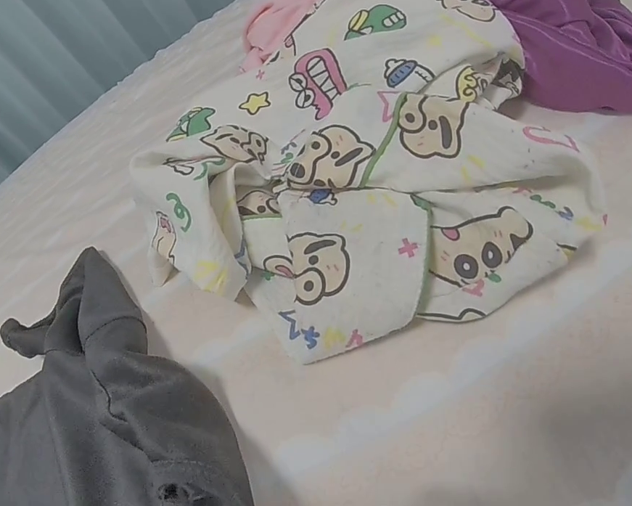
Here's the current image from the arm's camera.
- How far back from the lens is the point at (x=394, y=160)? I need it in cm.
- The camera is 19.1 cm from the point at (x=394, y=160).
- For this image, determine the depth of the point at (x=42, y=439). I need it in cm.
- I'd say 18.4 cm.
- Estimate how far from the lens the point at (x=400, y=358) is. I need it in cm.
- About 16.7 cm from the camera.
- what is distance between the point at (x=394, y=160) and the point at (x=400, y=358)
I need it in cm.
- Close to 9.3 cm.
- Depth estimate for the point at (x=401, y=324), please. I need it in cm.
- Depth: 16.4 cm.
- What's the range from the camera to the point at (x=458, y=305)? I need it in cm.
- Roughly 16.5 cm from the viewpoint.
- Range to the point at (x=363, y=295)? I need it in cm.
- That's 15.9 cm.
